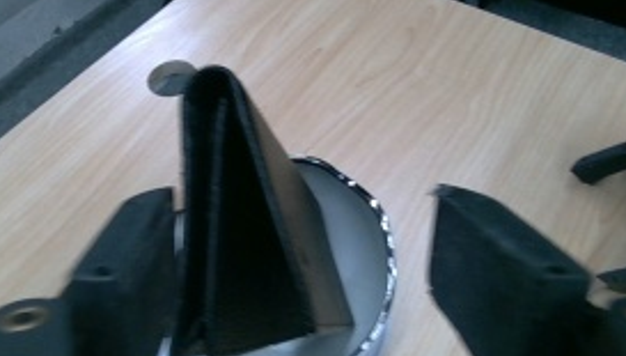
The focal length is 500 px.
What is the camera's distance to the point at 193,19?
1.730 ft

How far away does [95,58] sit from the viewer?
4.606ft

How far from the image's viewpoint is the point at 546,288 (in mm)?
72

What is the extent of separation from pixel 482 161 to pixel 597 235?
0.317 feet

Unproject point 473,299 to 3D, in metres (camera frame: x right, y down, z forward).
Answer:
(0.027, 0.021, 0.089)

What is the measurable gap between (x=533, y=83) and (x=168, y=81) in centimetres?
33.7

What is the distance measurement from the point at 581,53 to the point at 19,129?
0.531 m

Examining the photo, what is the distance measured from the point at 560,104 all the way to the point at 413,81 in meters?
0.125

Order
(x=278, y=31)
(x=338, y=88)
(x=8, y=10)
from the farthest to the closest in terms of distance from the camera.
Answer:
(x=8, y=10) > (x=278, y=31) > (x=338, y=88)

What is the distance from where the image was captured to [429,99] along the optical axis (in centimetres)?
46.3

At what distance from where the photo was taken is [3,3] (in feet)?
4.913

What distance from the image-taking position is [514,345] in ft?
0.252

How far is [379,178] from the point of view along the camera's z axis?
41.5 centimetres

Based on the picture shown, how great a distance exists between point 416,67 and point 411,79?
0.016 metres

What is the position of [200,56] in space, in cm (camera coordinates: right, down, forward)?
(-11.4, -12.2, 49.5)

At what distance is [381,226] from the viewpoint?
295 millimetres

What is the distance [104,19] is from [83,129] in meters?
1.251

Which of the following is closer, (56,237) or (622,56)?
(56,237)

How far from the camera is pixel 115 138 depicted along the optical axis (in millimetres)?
435

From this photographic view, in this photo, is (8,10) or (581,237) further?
(8,10)

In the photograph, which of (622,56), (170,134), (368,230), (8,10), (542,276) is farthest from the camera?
(8,10)

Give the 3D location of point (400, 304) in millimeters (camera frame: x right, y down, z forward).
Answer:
(60, 88, 355)

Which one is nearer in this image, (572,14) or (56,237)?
(56,237)
